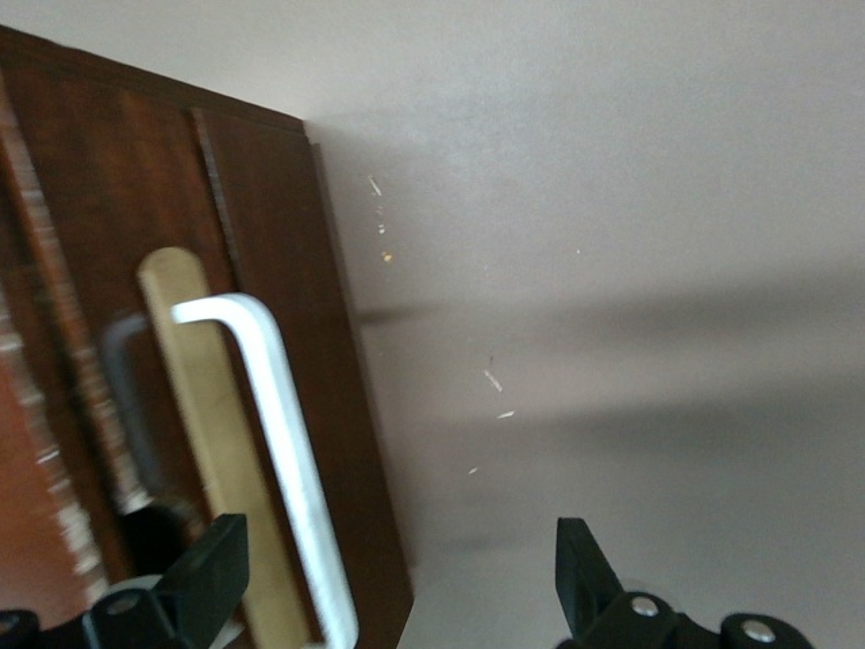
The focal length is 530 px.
[INFO] the handle near (283, 446) sideways distance from gripper: 46 millimeters to the left
[INFO] gripper-frame up/down to the handle near (283, 446): 17 millimeters up
[INFO] gripper advance to level with the handle near (283, 446): 30 millimeters
